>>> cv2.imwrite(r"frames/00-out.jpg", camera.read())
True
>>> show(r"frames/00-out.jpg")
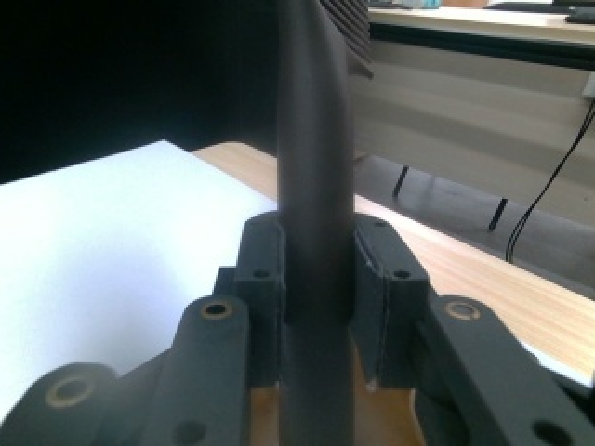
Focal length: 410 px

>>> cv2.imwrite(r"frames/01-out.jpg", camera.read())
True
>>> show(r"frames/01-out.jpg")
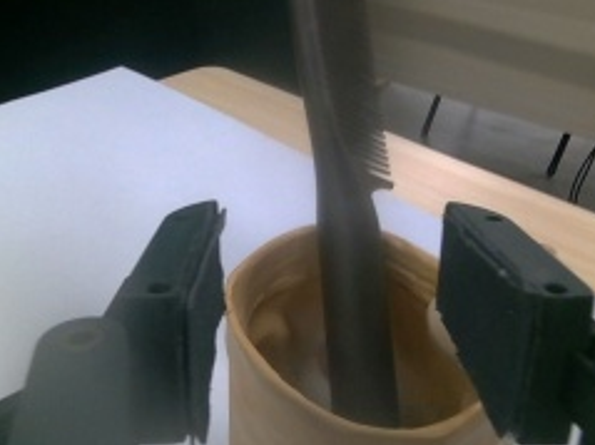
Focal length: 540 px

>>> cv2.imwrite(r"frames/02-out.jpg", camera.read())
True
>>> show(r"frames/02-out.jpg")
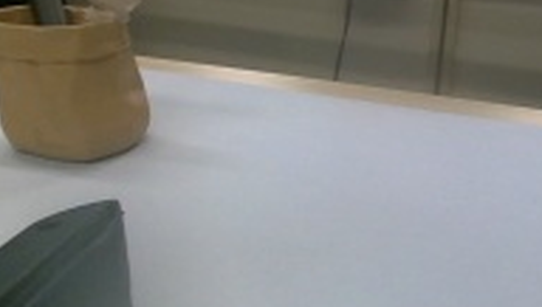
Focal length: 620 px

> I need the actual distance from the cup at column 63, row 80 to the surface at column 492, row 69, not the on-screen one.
1331 mm
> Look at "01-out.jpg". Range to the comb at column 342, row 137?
145 mm
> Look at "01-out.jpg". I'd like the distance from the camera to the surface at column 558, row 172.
1690 mm
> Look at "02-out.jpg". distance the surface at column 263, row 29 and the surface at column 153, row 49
350 mm
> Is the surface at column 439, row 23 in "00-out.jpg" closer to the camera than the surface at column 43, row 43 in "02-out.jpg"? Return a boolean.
False
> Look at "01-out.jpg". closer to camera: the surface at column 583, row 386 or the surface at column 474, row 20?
The surface at column 583, row 386
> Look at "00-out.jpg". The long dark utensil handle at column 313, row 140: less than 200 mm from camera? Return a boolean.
True
